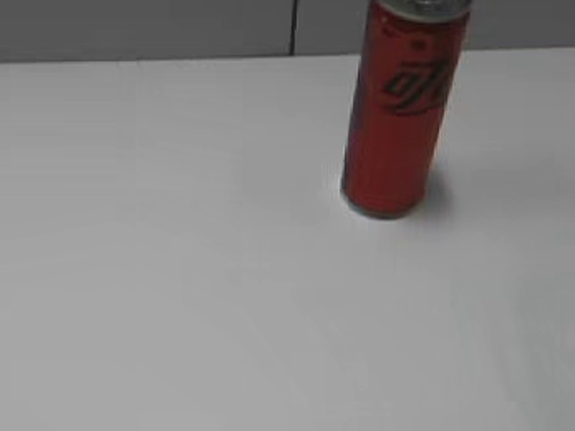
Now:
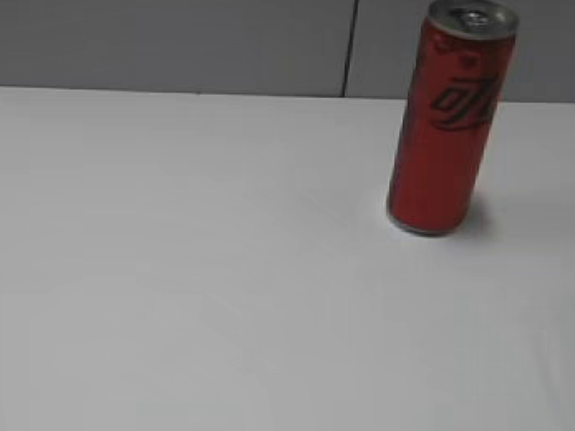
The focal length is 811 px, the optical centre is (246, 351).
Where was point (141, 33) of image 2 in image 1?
out of view
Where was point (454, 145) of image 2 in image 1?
[408, 129]
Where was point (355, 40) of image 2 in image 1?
out of view
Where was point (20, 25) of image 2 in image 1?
out of view
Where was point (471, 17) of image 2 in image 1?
out of view
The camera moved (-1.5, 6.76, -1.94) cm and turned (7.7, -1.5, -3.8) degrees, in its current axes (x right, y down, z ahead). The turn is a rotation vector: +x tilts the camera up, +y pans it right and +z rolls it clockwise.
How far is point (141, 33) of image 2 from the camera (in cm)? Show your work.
Same point in image 1: out of view, so can't triangulate
Estimated depth ≈ 62.4 cm
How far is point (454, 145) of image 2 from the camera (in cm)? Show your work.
Same point in image 1: (408, 129)
Lens distortion: small
Corrected for the turn = (408, 129) rotated by (-7.7, 1.5, 3.8) degrees = (436, 253)
Disparity in y = 253 − 145 = 108 px
Pixels from centre = 253 − 351 = -98 px
Depth = (focal length × move down − pixels from centre × move ahead) / disparity = (811 × 6.76 − (-98) × (-1.94)) / 108 = (5482.36 − 190.12) / 108 = 5292.24 / 108 = 49.0 cm
